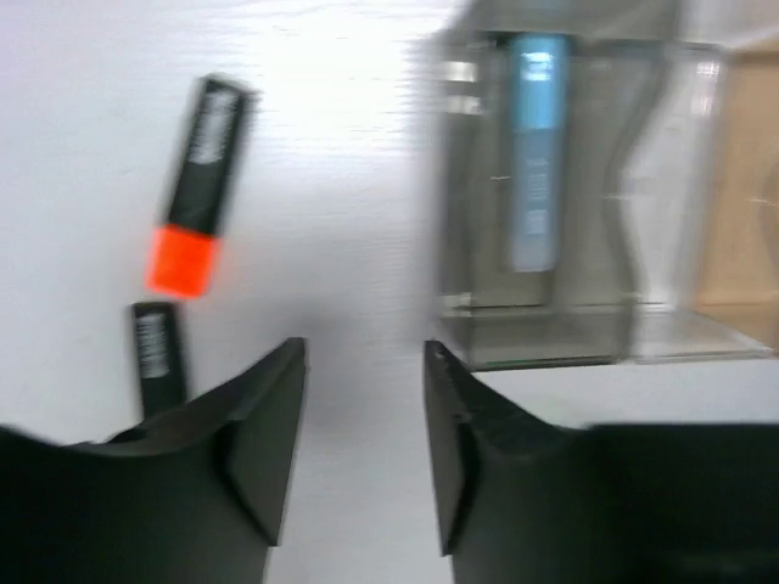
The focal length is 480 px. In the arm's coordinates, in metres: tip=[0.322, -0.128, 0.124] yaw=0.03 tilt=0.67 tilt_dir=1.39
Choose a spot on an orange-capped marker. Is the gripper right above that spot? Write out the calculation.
Orange-capped marker: pixel (188, 237)
Spot straight below the gripper: (337, 279)
Error right in the picture ~ -0.072 m
Error up in the picture ~ 0.026 m
Picture right, in the arm's axes = (cos(yaw), sin(yaw)) = (cos(0.03), sin(0.03)) = (1.000, 0.030)
Picture up, in the arm's axes = (-sin(yaw), cos(yaw)) = (-0.030, 1.000)
Move = error right * picture right + error up * picture up = -0.072 * (1.000, 0.030) + 0.026 * (-0.030, 1.000) = (-0.073, 0.024) m
New position = tip + move = (0.322, -0.128) + (-0.073, 0.024) = (0.249, -0.104) m
Distance to move = sqrt((-0.073)**2 + 0.024**2) = 0.077 m
Lined up (within 0.02 m)? 0.077 >= 0.02, so no
